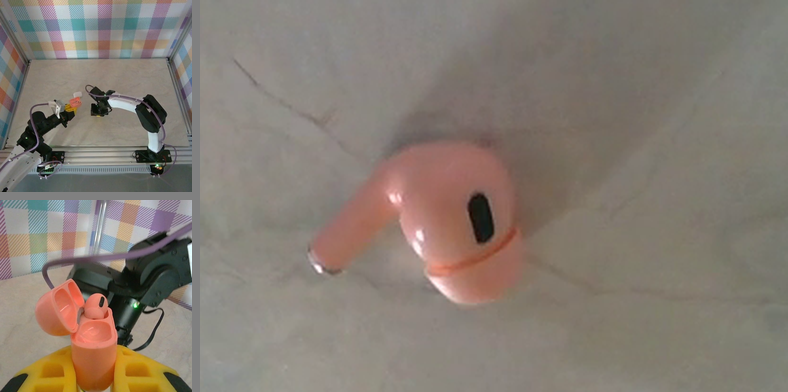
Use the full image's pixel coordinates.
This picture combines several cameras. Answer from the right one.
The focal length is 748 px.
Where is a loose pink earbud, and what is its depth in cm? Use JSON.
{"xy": [436, 222], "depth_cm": 9.8}
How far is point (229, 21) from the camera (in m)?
0.105
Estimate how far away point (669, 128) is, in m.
0.090
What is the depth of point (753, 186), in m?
0.090
